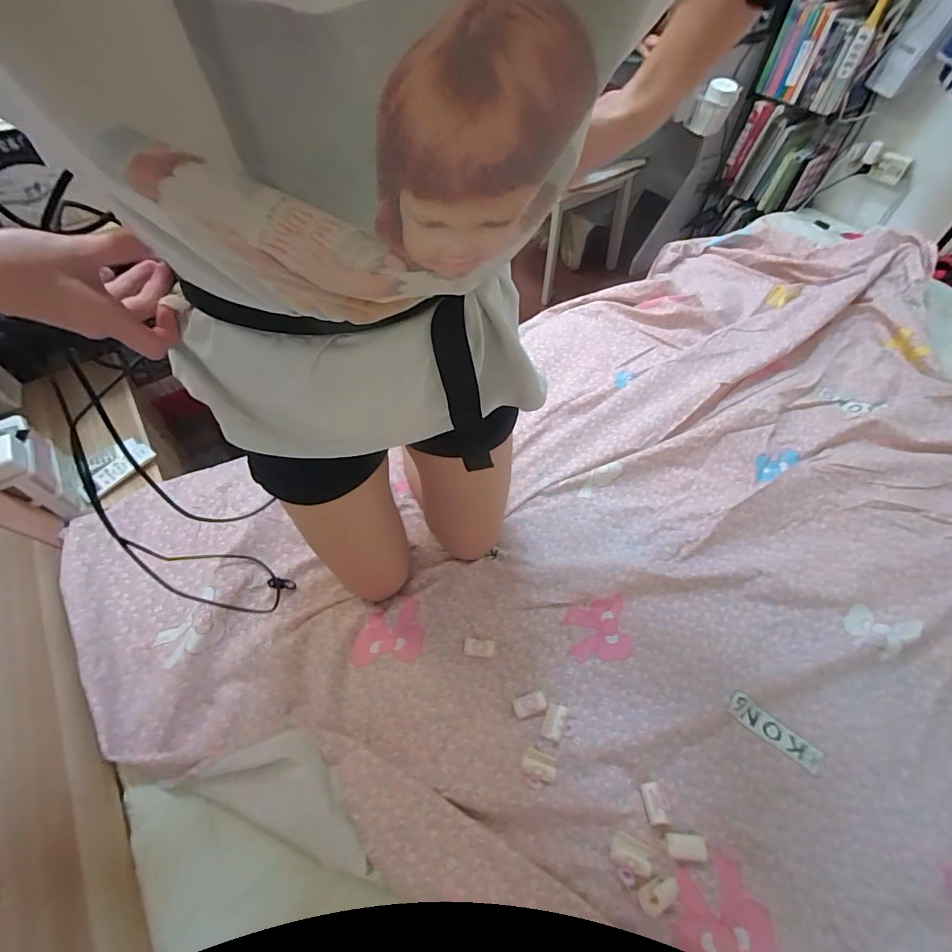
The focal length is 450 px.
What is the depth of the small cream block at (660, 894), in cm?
53.2
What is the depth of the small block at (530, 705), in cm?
64.5
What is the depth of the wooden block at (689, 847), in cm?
56.3
